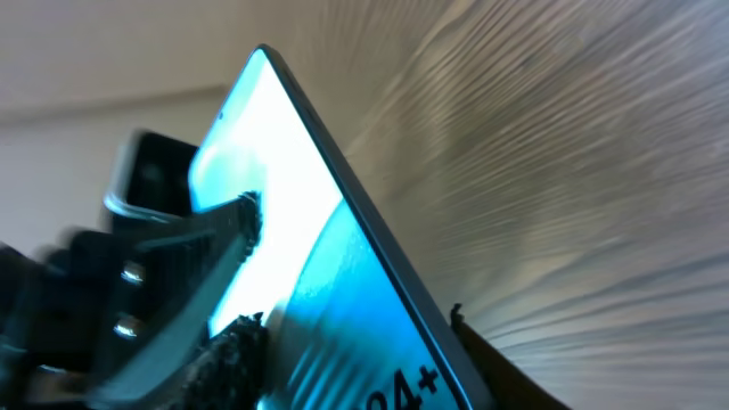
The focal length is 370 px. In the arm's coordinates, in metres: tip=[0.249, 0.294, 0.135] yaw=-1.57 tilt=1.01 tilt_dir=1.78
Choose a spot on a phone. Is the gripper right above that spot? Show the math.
Phone: at (343, 273)
Going straight down, the gripper lands at: (649, 179)
Gap right in the picture ≈ -0.002 m
Gap up in the picture ≈ 0.023 m, ignoring height (the point only appears below the landing spot because of the viewpoint)
Picture right, in the arm's axes = (cos(yaw), sin(yaw)) = (cos(-1.57), sin(-1.57)) = (0.001, -1.000)
Picture up, in the arm's axes = (-sin(yaw), cos(yaw)) = (1.000, 0.001)
Move = gap right · picture right + gap up · picture up = -0.002 · (0.001, -1.000) + 0.023 · (1.000, 0.001) = (0.023, 0.002) m
New position = tip + move = (0.249, 0.294) + (0.023, 0.002) = (0.272, 0.296) m
Length of the move = √(0.023² + 0.002²) = 0.023 m
Lined up (within 0.02 m)? 0.023 ≥ 0.02, so no
